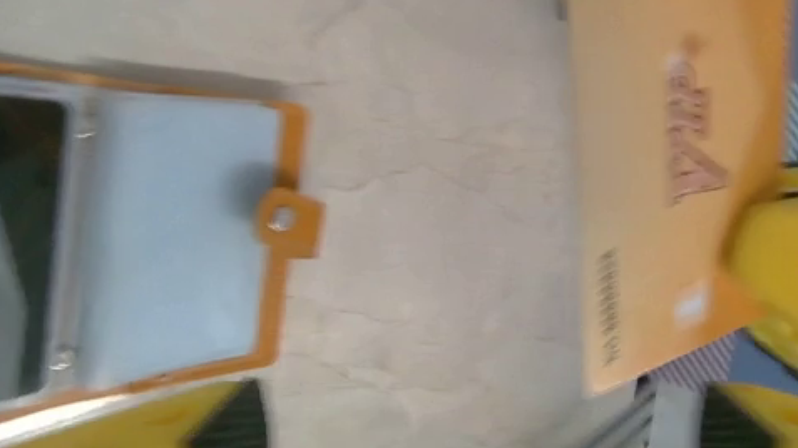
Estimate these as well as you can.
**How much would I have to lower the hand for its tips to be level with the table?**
16.6 cm

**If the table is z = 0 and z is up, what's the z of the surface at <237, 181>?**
1.5 cm

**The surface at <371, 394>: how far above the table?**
0.0 cm

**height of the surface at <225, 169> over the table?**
1.5 cm

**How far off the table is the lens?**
21.1 cm

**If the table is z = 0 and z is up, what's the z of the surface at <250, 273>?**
1.5 cm

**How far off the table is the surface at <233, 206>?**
1.6 cm

